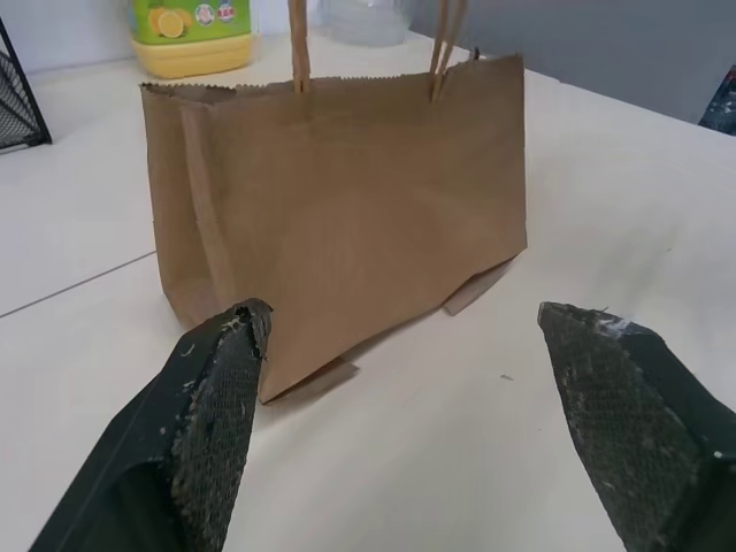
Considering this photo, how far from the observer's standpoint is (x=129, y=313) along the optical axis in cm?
26.4

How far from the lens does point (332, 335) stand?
0.22 metres

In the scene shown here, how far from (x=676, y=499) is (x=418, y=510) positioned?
0.486 feet

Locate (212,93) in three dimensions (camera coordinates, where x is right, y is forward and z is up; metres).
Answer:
(-0.055, 0.160, 0.066)

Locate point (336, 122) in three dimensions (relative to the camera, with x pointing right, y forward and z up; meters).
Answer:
(-0.013, 0.187, 0.064)

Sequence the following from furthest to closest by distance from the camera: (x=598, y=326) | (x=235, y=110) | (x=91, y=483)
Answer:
(x=235, y=110) → (x=598, y=326) → (x=91, y=483)

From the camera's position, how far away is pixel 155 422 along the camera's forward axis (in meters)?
0.06

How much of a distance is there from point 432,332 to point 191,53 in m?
0.47

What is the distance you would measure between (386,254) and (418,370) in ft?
0.22

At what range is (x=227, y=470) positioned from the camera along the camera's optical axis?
75mm

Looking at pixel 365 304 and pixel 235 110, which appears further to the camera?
pixel 365 304

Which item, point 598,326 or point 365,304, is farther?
point 365,304

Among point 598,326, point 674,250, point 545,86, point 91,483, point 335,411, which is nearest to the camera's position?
point 91,483

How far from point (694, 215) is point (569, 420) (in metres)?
0.39

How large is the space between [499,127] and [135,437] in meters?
0.25

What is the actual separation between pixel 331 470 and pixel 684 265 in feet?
1.00

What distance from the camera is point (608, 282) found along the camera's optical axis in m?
0.32

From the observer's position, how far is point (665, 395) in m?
0.06

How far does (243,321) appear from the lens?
89 mm

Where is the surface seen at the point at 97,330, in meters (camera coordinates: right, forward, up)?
(-0.153, 0.253, -0.029)

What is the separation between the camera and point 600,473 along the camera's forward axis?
80mm

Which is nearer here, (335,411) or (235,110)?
(235,110)

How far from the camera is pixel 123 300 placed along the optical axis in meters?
0.27
